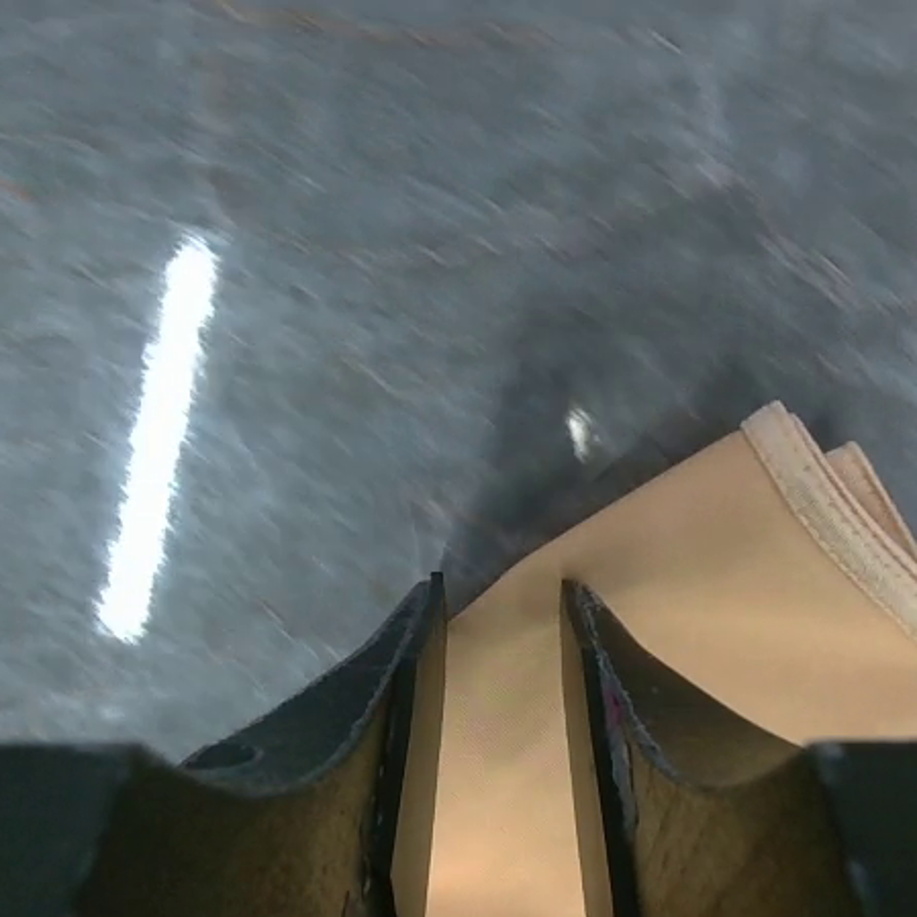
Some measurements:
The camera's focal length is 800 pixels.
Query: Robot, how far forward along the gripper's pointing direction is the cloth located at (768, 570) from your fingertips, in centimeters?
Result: 0.6 cm from the fingertips.
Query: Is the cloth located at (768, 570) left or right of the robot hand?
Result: Pretty sure it's right.
